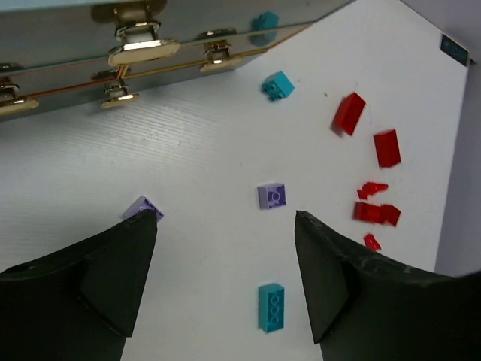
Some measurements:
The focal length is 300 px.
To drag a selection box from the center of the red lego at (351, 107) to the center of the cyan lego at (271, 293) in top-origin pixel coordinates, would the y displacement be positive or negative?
positive

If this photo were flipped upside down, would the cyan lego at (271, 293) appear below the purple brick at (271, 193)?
no

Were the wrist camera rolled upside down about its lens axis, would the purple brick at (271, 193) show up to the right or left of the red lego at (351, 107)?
right

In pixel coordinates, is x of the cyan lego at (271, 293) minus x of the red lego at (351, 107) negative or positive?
negative

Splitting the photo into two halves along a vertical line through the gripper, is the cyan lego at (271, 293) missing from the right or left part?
left

